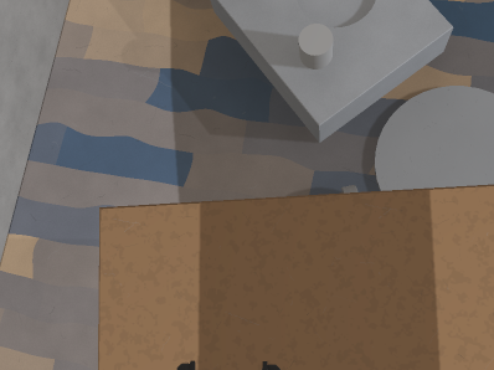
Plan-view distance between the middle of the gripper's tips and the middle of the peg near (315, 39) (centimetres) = 17.5
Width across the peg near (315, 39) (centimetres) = 1.9
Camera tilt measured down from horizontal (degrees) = 75
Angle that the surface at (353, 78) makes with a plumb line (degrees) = 90
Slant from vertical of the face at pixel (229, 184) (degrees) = 90
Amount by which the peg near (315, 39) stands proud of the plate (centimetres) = 1.9
